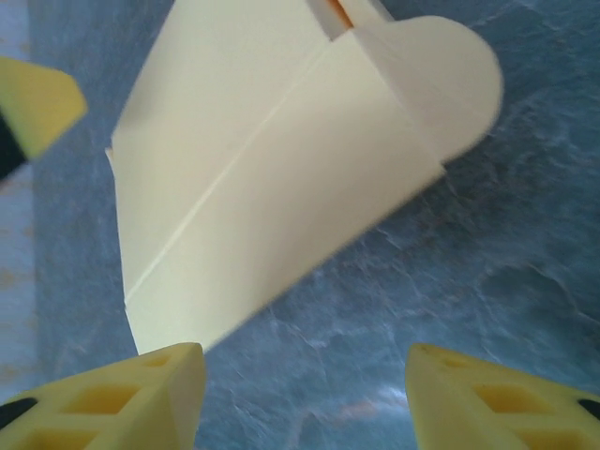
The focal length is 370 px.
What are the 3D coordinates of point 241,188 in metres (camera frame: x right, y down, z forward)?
(-0.018, -0.010, 0.106)

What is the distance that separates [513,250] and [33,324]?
0.664 metres

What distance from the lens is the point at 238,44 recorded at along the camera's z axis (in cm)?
11.2

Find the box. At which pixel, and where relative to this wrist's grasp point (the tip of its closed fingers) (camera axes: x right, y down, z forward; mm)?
(272, 160), offset (-9, -51, 3)

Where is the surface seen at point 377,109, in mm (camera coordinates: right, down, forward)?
(15, -23, 74)

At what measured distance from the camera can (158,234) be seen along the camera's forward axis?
14.3 centimetres

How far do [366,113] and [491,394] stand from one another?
6.1 cm

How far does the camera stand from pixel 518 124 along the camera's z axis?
0.351 feet

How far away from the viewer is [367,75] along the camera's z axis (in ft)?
0.248

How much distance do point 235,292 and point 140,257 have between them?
2.73 inches

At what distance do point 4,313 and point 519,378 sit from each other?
67.1 centimetres

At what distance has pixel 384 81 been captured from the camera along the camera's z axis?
0.073m

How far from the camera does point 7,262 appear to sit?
21.03 inches

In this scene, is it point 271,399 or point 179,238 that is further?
point 271,399

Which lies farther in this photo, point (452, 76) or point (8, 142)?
point (8, 142)

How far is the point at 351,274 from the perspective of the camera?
5.83 inches

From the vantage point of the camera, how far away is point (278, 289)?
3.70 inches

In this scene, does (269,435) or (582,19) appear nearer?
(582,19)
